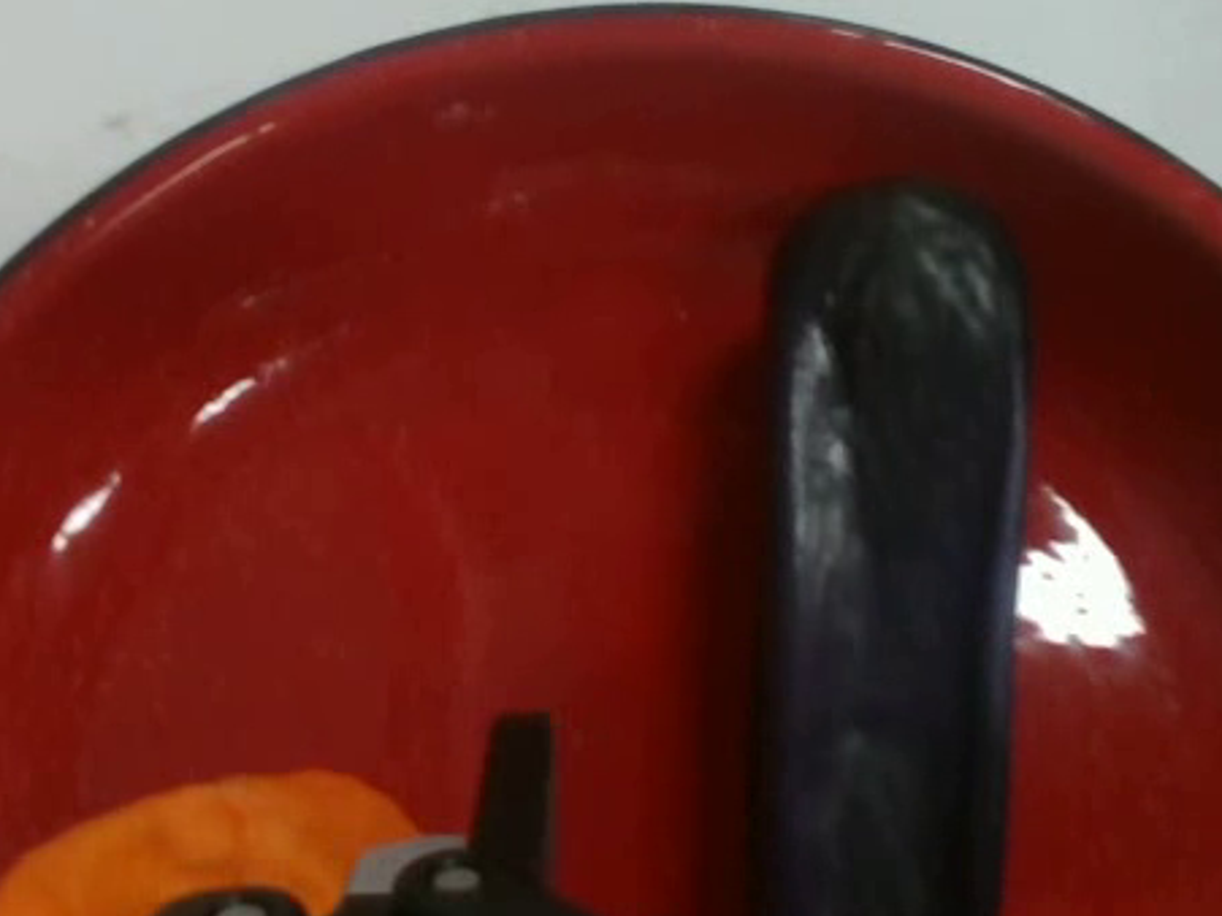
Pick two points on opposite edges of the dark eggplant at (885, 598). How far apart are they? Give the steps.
Physical size ≈ 3.2 cm
Edges: (771, 595), (1014, 603)
Apparent size = √((1014 - 771)² + (603 - 595)²) = 243 px
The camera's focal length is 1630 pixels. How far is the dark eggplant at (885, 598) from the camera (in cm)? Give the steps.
Depth = focal length × physical size / apparent size = 1630 × 3.2 / 243 = 21.5 cm
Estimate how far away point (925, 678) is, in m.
0.212
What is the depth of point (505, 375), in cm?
27.1
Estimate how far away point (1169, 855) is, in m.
0.236
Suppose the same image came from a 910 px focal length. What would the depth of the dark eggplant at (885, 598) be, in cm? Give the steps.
Depth = focal length × physical size / apparent size = 910 × 3.2 / 243 = 12.0 cm
